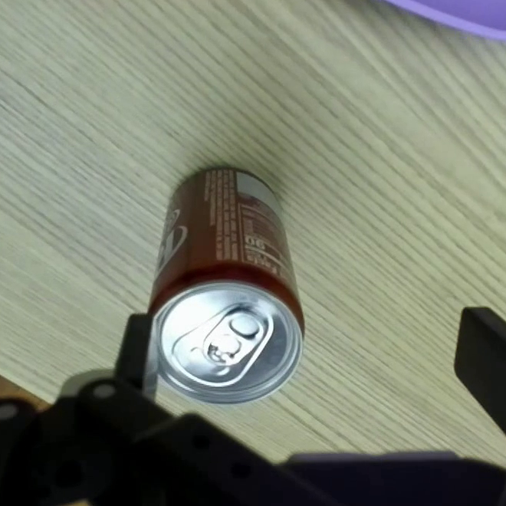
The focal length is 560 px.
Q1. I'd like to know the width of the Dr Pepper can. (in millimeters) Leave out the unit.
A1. 50

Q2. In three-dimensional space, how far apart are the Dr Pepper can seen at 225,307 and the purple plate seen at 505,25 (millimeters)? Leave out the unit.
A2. 150

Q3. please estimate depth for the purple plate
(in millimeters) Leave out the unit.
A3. 209

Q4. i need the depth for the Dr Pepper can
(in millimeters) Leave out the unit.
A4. 186

